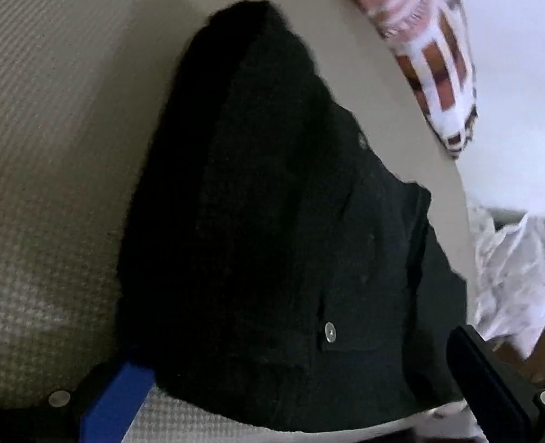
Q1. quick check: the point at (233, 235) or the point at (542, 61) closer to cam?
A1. point at (233, 235)

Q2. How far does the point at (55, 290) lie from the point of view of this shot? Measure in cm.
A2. 9.2

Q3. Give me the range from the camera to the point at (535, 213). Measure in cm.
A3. 113.3

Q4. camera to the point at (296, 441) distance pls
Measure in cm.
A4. 16.7

